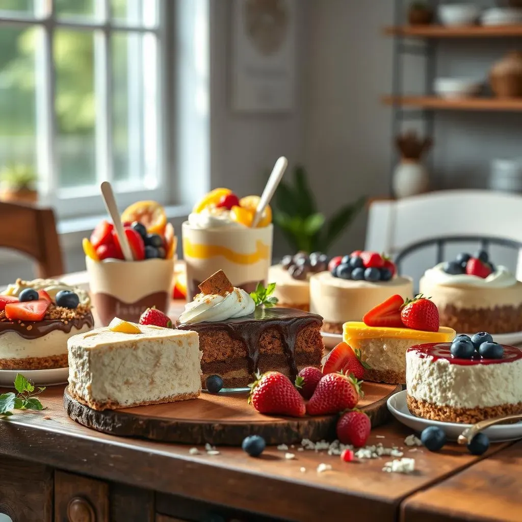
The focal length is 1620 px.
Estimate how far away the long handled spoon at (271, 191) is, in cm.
144.9
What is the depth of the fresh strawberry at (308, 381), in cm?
122.8
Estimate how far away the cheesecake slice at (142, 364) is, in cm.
121.4
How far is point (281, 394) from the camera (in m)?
1.19
